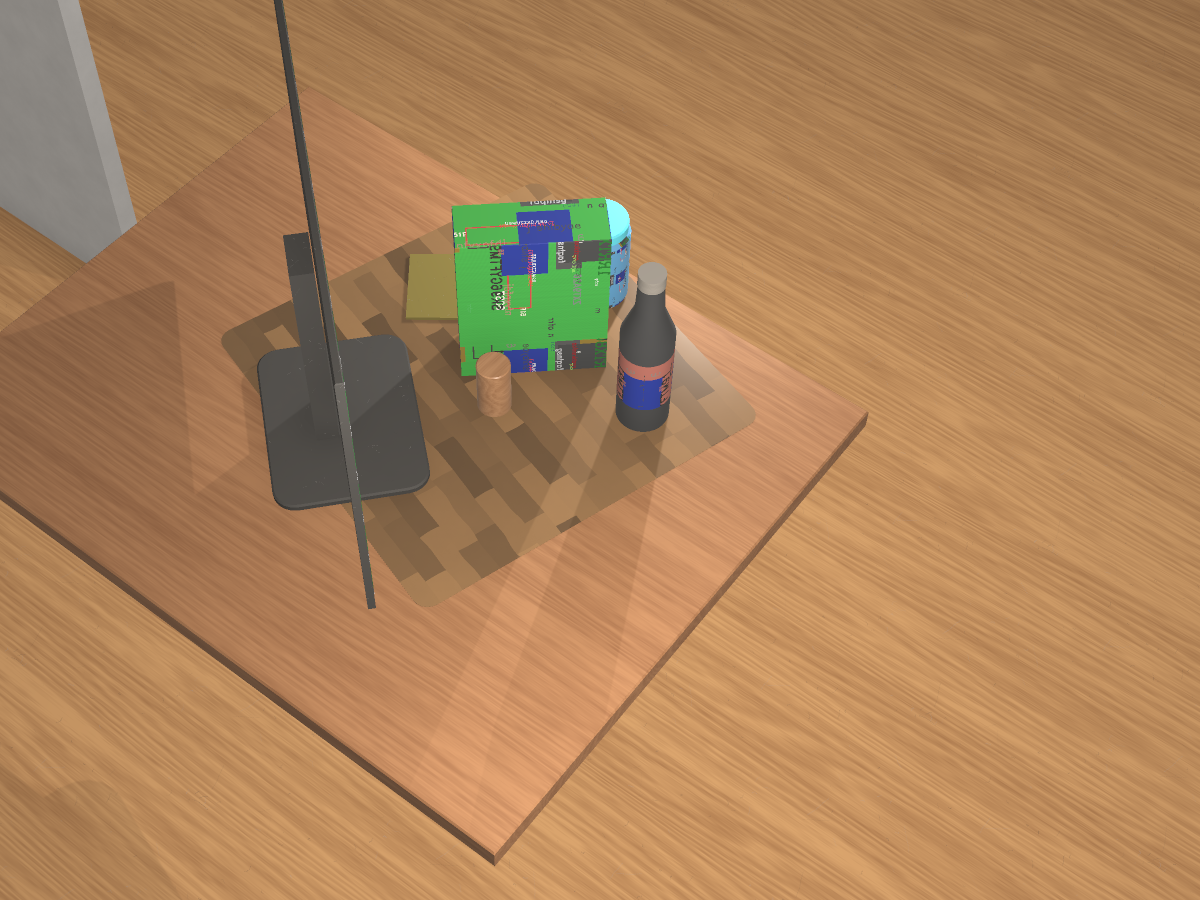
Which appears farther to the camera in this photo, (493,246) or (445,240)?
(445,240)

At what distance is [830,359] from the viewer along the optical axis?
3.07 metres

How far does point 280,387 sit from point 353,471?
45.9cm

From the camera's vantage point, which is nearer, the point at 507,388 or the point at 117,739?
the point at 507,388

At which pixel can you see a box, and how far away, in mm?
(533, 283), 1923 mm

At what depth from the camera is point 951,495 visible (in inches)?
114.67

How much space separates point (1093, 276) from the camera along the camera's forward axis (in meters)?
3.20

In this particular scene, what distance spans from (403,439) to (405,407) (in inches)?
1.73

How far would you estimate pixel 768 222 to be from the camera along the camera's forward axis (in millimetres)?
3255

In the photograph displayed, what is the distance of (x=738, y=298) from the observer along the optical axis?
3147 mm

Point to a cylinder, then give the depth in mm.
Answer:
[493,384], 1958 mm

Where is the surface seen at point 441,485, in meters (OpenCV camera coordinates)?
(-0.172, 0.038, 1.952)

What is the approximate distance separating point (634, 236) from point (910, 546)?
2.563 feet

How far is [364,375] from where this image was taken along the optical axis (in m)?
2.02

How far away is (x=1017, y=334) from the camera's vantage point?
3.12 meters

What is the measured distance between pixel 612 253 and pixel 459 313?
0.638 feet

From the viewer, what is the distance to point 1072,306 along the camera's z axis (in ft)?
10.36

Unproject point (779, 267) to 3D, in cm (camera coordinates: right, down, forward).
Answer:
(31.8, -32.3, 319.2)

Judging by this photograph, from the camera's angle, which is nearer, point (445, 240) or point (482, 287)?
point (482, 287)
